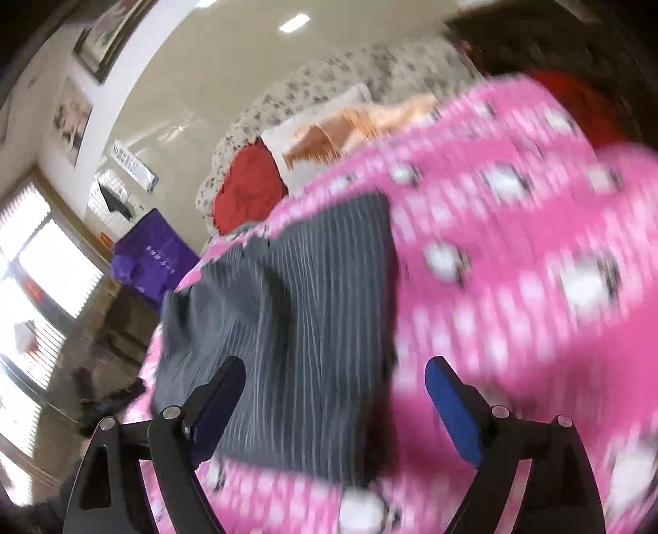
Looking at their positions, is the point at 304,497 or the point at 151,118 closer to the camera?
the point at 304,497

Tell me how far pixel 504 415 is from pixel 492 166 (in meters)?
0.256

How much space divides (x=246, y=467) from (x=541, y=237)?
345mm

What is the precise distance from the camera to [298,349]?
0.215 metres

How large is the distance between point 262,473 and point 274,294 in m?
0.187

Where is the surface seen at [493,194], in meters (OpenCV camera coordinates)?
(0.157, -0.092, 0.195)

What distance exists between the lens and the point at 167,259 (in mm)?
750

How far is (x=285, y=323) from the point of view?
0.237 meters

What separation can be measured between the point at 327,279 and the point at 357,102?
2.176ft

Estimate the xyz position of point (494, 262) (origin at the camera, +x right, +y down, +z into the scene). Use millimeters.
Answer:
(132, -23, 172)

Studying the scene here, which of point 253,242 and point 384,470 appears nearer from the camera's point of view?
point 384,470

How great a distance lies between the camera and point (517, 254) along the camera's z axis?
159 mm

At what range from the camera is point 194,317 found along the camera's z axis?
0.407 metres

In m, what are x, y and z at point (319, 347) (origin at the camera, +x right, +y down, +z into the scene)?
(-0.009, 0.047, 0.208)

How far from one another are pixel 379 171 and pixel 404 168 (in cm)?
3.9

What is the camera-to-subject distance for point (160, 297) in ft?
2.465

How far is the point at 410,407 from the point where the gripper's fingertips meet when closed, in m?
0.083

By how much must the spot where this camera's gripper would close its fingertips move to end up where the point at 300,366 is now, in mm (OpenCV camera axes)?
(-26, 25, 71)

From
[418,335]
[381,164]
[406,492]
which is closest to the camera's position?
[406,492]

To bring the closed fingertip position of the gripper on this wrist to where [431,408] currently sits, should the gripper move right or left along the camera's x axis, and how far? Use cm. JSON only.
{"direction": "right", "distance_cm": 7.0}

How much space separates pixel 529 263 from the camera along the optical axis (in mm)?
149

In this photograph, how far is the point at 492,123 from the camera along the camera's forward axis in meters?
0.247

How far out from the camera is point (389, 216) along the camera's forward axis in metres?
0.257

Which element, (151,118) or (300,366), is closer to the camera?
(300,366)

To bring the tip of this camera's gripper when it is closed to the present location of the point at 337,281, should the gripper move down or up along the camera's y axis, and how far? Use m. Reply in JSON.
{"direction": "up", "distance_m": 0.045}

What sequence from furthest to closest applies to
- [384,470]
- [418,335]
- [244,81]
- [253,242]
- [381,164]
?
[244,81] > [253,242] > [381,164] > [418,335] > [384,470]

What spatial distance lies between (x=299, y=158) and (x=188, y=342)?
1.911 ft
